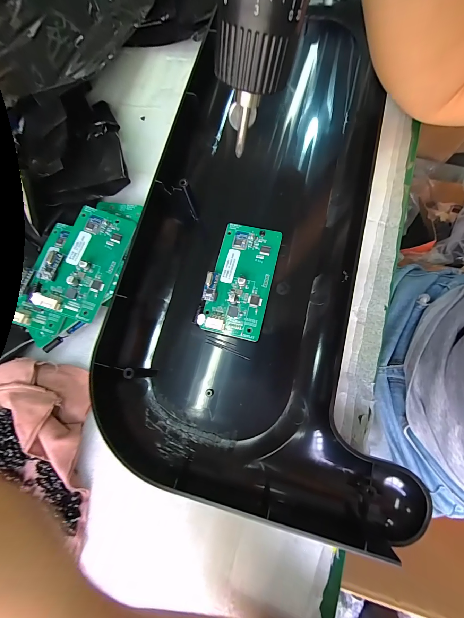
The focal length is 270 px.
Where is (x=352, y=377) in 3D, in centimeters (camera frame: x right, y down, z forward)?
(9.4, 5.3, 21.1)

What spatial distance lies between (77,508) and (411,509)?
0.742 feet

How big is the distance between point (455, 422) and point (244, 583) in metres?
0.272

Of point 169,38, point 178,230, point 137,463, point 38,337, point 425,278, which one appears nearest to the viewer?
point 137,463

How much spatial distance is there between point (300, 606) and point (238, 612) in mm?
41

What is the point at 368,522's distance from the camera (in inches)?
6.63

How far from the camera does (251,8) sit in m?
0.094

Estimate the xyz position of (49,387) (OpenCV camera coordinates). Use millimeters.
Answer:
(-144, 62, 215)

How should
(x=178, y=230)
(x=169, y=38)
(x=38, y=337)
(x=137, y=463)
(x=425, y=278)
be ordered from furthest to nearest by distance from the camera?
1. (x=425, y=278)
2. (x=169, y=38)
3. (x=178, y=230)
4. (x=38, y=337)
5. (x=137, y=463)

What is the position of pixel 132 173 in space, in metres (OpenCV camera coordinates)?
(-0.097, -0.133, 0.265)

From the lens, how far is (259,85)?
113 millimetres

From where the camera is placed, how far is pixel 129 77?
0.292m

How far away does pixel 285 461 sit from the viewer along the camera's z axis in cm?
18.4

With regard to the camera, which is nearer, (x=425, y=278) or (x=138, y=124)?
(x=138, y=124)

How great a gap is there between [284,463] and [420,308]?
12.44 inches

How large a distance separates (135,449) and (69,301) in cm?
12.5

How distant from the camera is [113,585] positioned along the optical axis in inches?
6.80

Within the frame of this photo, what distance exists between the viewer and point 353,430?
8.03 inches

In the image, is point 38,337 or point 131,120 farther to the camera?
point 131,120

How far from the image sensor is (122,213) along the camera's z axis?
24.3 centimetres

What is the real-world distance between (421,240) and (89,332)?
3.334 ft

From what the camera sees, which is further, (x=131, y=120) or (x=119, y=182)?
(x=131, y=120)

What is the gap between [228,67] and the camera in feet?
0.363
